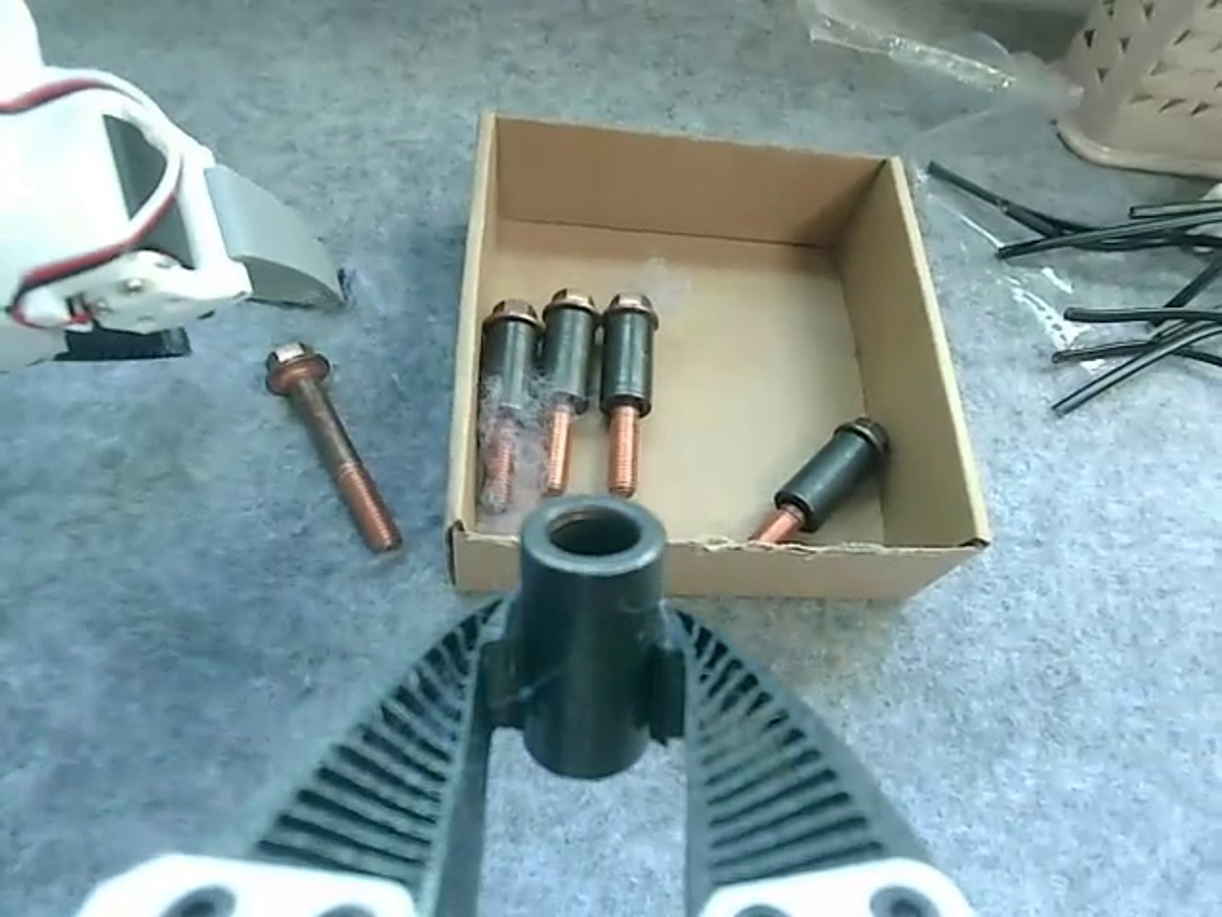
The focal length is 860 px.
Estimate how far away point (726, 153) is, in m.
0.309
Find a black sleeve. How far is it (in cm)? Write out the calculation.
Pixel: (589, 619)
Opposite edges: (585, 495), (585, 778)
Apparent size = 778 − 495 = 283 px
True size ≈ 3.9 cm
Distance = focal length × true size ÷ apparent size = 860 × 3.9 ÷ 283 = 11.9 cm
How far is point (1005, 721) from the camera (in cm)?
27.5
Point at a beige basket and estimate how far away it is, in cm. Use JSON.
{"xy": [1150, 79], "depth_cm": 37.5}
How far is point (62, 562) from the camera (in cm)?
24.8
